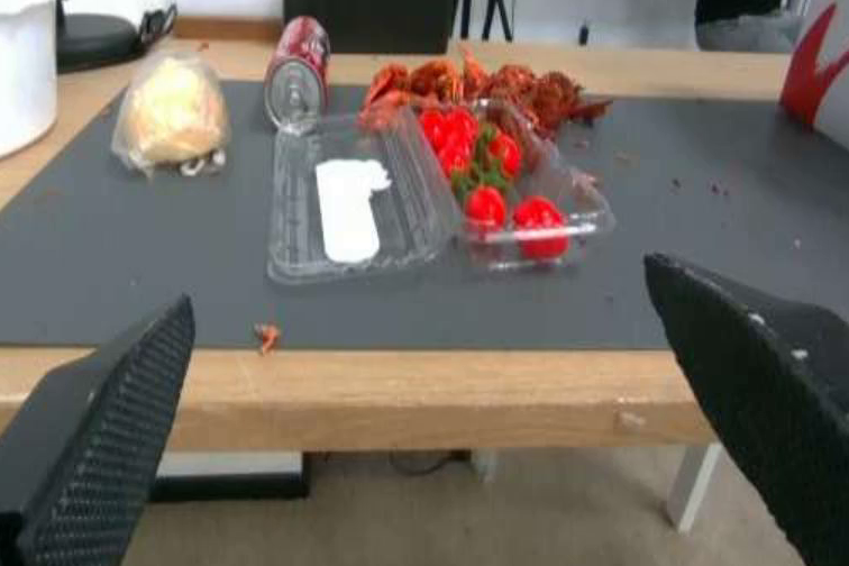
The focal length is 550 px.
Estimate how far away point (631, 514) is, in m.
1.188
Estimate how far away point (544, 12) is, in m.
2.882
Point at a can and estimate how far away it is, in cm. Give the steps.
Pixel: (298, 67)
Edges: (267, 70), (326, 74)
Size in pixels = sqrt((326 - 267)^2 + (74 - 70)^2) = 59 px
True size ≈ 5.1 cm
Distance from the camera = focal length * true size / size in pixels = 550 * 5.1 / 59 = 47.5 cm
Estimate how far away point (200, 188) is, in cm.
40.2
